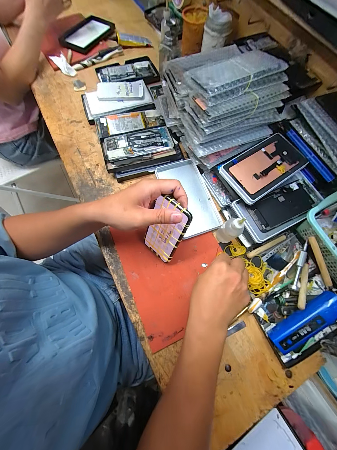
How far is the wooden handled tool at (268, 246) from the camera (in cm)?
36.6
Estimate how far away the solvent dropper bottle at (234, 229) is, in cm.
32.6
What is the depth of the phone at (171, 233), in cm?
30.3
